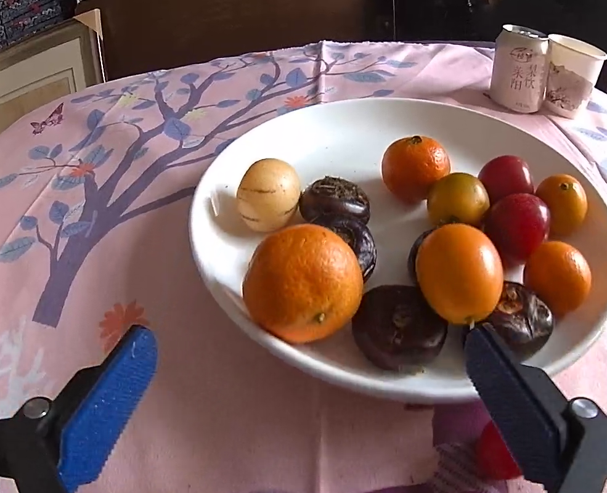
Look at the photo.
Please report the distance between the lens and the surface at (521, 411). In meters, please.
0.074
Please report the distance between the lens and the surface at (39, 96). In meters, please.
0.879
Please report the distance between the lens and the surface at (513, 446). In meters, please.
0.074
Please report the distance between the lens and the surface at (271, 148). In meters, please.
0.265
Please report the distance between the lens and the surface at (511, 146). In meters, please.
0.257
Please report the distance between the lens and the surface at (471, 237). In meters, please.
0.138
